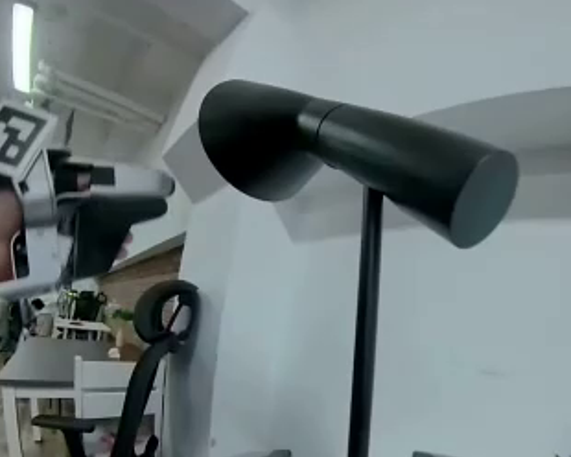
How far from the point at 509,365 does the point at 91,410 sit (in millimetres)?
1381

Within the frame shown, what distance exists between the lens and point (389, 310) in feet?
1.758

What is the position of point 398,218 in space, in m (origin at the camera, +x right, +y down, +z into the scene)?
(0.251, -0.031, 0.604)

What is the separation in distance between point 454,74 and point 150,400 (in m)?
1.405

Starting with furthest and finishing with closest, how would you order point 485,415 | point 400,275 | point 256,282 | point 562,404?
1. point 256,282
2. point 400,275
3. point 485,415
4. point 562,404

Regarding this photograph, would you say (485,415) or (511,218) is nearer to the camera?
(485,415)

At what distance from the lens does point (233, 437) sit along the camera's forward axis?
0.604 metres

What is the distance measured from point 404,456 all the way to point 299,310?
1.492ft

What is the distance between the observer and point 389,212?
629 mm

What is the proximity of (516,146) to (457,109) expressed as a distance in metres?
0.152

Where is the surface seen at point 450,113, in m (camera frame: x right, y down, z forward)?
(0.267, -0.213, 0.434)

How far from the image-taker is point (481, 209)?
0.099 metres

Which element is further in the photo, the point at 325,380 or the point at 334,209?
the point at 334,209

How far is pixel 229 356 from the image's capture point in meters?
0.662

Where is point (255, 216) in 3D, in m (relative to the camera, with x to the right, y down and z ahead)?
(-0.084, -0.034, 0.798)

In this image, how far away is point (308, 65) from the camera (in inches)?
29.13

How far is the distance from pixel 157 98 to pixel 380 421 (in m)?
3.258

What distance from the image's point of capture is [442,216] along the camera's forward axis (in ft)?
0.321

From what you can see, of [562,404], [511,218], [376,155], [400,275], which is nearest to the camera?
[376,155]

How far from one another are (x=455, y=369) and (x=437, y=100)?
1.561 feet

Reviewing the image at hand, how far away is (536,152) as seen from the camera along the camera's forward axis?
1.367 feet

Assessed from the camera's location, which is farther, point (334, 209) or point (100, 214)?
point (334, 209)

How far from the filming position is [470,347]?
0.384 metres
